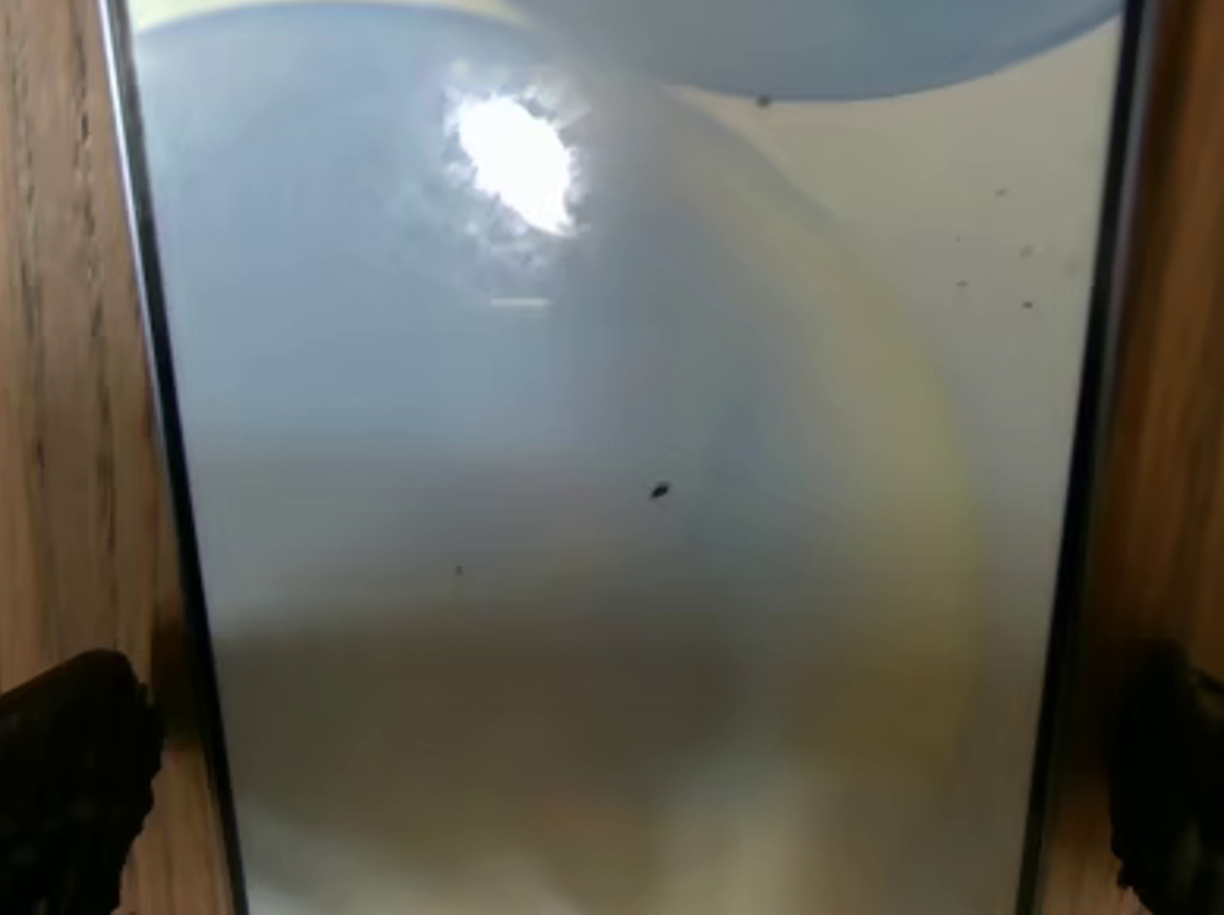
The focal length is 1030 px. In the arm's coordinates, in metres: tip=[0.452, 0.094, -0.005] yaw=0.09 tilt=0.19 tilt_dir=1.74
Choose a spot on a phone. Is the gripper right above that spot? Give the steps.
Phone: at (630, 86)
Where the gripper would land: (634, 712)
Offset right in the picture ≈ -0.001 m
Offset up in the picture ≈ 0.056 m
Picture right, in the arm's axes = (cos(yaw), sin(yaw)) = (cos(0.09), sin(0.09)) = (0.996, 0.090)
Picture up, in the arm's axes = (-sin(yaw), cos(yaw)) = (-0.090, 0.996)
Move = offset right × picture right + offset up × picture up = -0.001 × (0.996, 0.090) + 0.056 × (-0.090, 0.996) = (-0.006, 0.056) m
Goal = tip + move = (0.452, 0.094) + (-0.006, 0.056) = (0.446, 0.150) m
Distance to move = √((-0.006)² + 0.056²) = 0.056 m
Lined up (within 0.02 m)? 0.056 ≥ 0.02, so no
